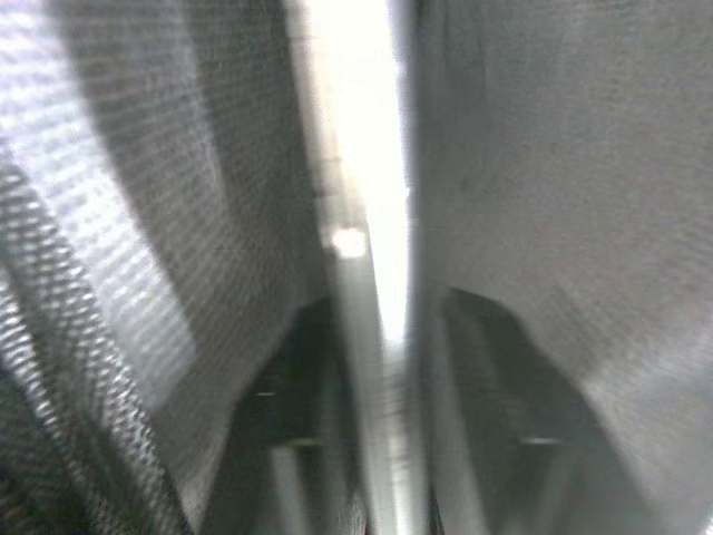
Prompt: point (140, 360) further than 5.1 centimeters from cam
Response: yep

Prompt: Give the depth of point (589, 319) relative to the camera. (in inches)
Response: 3.2

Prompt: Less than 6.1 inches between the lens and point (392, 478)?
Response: yep

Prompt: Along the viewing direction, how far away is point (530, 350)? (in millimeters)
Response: 71

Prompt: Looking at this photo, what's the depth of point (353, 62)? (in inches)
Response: 2.5

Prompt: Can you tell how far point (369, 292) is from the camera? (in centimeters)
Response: 7.5

